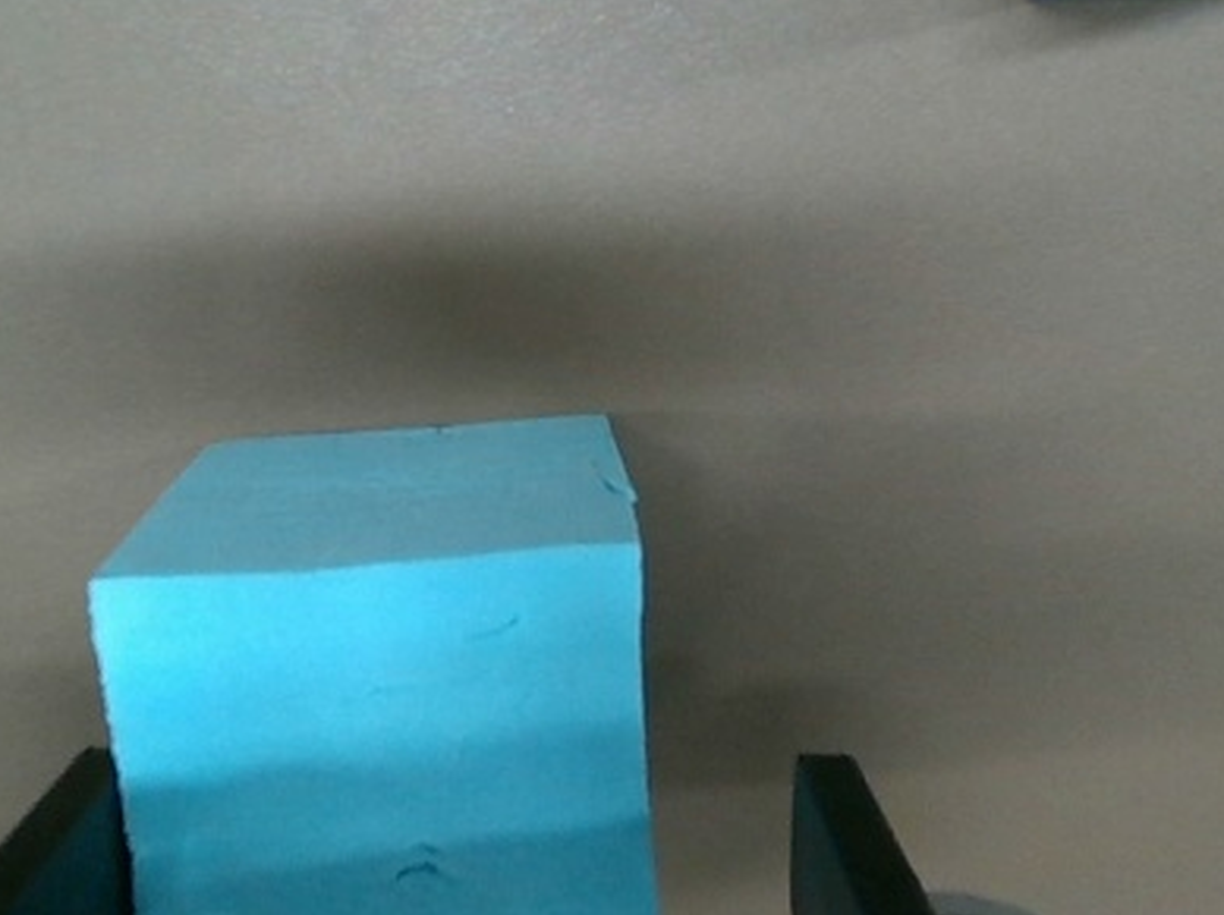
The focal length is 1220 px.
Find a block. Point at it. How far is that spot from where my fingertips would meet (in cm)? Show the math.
Where the fingertips would meet: pixel (471, 792), depth ≈ 16.4 cm
Block: pixel (366, 639), depth ≈ 13.3 cm
Ahead = object depth - fingertip depth = 13.3 - 16.4 = -3.1 cm
Right of the fingertips ≈ -0.9 cm
Down from the fingertips ≈ -2.9 cm
Total distance = √(ahead² + right² + down²) = √((-3.1)² + (-0.9)² + (-2.9)²) = 4.3 cm
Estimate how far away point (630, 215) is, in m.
0.186
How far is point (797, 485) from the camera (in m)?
0.194
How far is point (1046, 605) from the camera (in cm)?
19.9
